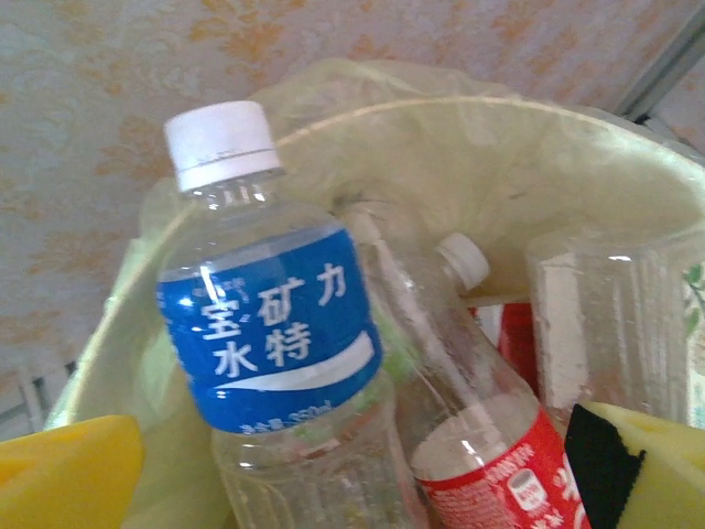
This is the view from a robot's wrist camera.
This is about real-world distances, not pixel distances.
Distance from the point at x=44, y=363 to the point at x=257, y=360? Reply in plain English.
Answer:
Straight line: 35.8 centimeters.
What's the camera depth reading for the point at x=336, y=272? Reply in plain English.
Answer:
The camera is 13.1 centimeters from the point at x=336, y=272.
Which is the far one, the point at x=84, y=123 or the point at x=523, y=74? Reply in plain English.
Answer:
That's the point at x=523, y=74.
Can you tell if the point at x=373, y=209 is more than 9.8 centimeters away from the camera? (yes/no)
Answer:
Yes.
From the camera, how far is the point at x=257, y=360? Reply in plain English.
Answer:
12.2 centimeters from the camera.
